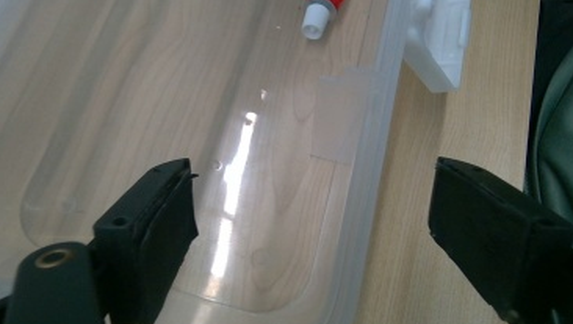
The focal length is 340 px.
- real distance the point at [260, 251] to the point at [389, 291]: 0.072 m
- 3D dist the point at [28, 18] to the point at [429, 315]: 0.318 m
- Euclidean distance the point at [523, 30] to the point at [118, 129]: 0.265 m
- camera-to-point at [523, 30] distance: 0.220 m
- the point at [28, 18] vs the point at [429, 315] farther: the point at [28, 18]
- the point at [260, 251] depth value: 0.189 m
